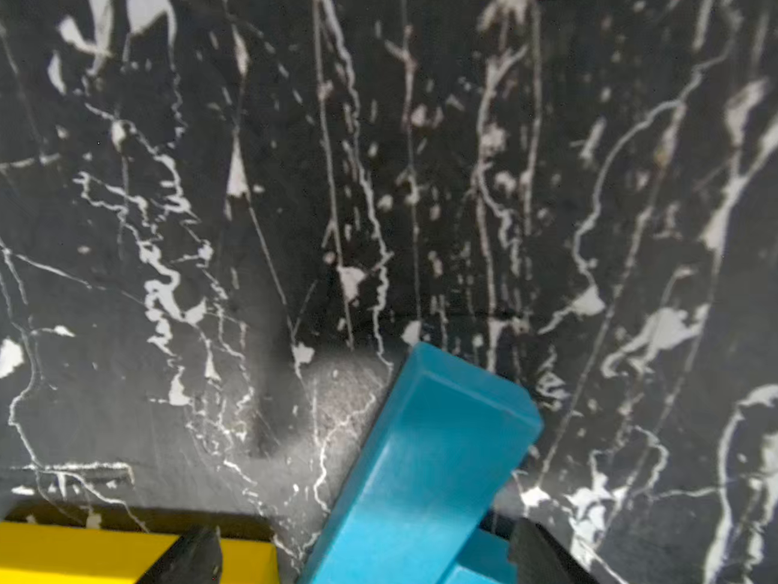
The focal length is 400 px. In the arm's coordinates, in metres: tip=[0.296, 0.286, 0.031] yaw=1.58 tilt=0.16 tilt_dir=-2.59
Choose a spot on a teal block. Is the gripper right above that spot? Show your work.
Teal block: pixel (406, 496)
Going straight down, the gripper lands at: (373, 529)
Error right in the image ≈ 0.007 m
Error up in the image ≈ 0.010 m
Image right, in the arm's axes = (cos(yaw), sin(yaw)) = (cos(1.58), sin(1.58)) = (-0.009, 1.000)
Image up, in the arm's axes = (-sin(yaw), cos(yaw)) = (-1.000, -0.009)
Move = error right * image right + error up * image up = 0.007 * (-0.009, 1.000) + 0.010 * (-1.000, -0.009) = (-0.010, 0.007) m
Goal = tip + move = (0.296, 0.286) + (-0.010, 0.007) = (0.286, 0.293) m
Length of the move = sqrt((-0.010)^2 + 0.007^2) = 0.012 m
Lined up (within 0.02 m)? 0.012 < 0.02, so yes
